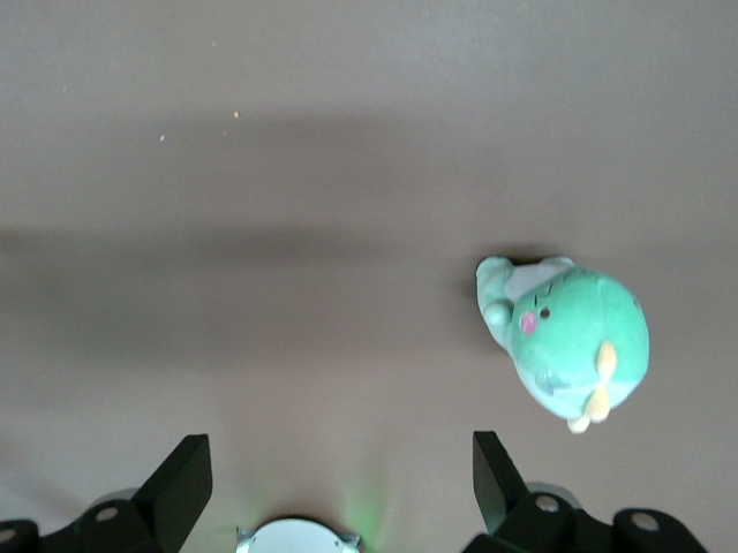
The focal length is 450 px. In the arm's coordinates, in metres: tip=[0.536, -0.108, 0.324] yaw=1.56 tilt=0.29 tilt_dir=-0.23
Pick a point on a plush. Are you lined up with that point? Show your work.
Plush: at (570, 325)
Spot straight below the gripper: (378, 212)
Error right in the picture ~ 0.147 m
Error up in the picture ~ -0.041 m
Picture right, in the arm's axes = (cos(yaw), sin(yaw)) = (cos(1.56), sin(1.56)) = (0.011, 1.000)
Picture up, in the arm's axes = (-sin(yaw), cos(yaw)) = (-1.000, 0.011)
Move = error right * picture right + error up * picture up = 0.147 * (0.011, 1.000) + (-0.041) * (-1.000, 0.011) = (0.043, 0.147) m
Target = tip + move = (0.536, -0.108) + (0.043, 0.147) = (0.579, 0.039) m
Length of the move = sqrt(0.043**2 + 0.147**2) = 0.153 m
Lined up (within 0.02 m)? 0.153 >= 0.02, so no
